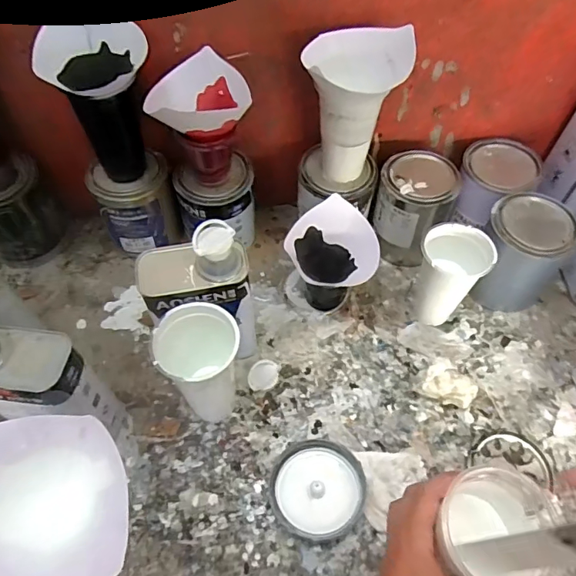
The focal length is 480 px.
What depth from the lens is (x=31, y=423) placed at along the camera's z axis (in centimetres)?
32.5

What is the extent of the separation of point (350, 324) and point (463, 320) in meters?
0.159

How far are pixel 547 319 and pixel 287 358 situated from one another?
1.229 feet

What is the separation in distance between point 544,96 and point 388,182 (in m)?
0.239

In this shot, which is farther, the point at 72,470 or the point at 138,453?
the point at 138,453

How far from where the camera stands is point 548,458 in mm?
568

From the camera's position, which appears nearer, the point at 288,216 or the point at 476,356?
the point at 476,356

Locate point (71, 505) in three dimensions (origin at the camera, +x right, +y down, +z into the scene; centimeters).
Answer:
(-15.2, 15.2, 33.8)

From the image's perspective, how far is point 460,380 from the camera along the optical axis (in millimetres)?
584

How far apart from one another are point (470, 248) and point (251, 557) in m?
0.437

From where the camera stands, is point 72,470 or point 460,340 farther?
point 460,340

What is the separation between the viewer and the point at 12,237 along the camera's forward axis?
26.64 inches

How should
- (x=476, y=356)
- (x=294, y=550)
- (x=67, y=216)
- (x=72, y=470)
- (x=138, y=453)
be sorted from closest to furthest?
(x=72, y=470) → (x=294, y=550) → (x=138, y=453) → (x=476, y=356) → (x=67, y=216)

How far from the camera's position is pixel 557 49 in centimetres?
58.8

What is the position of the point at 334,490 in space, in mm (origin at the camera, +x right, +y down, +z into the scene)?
(51, 223, 531)

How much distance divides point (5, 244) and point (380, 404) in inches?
22.26

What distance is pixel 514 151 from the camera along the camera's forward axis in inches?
26.97

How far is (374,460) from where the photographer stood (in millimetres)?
557

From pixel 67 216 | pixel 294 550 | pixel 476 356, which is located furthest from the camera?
pixel 67 216

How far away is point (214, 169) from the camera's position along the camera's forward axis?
0.612m

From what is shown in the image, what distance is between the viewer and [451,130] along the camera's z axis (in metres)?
0.686

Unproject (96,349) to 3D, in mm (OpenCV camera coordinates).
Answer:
(-262, 85, 662)

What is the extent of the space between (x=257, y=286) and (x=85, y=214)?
311 millimetres
